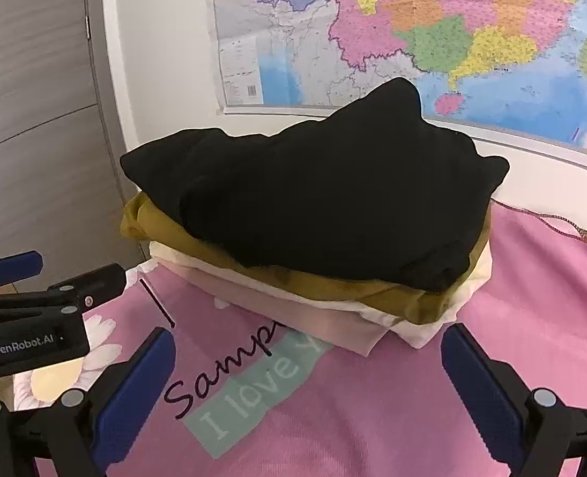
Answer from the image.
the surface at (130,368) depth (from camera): 7.9 cm
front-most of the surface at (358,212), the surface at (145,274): the surface at (358,212)
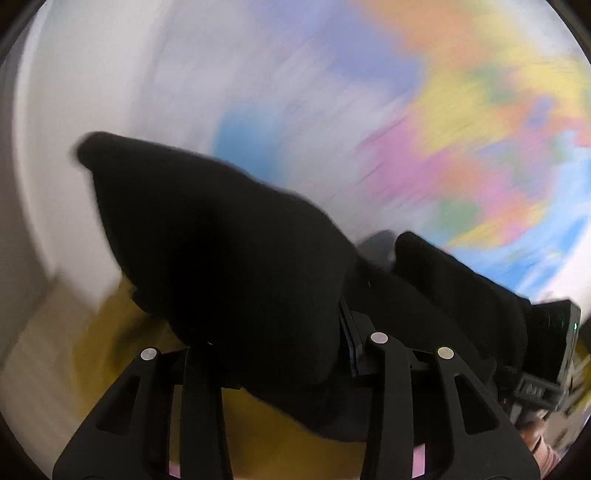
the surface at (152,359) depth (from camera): 6.1 cm
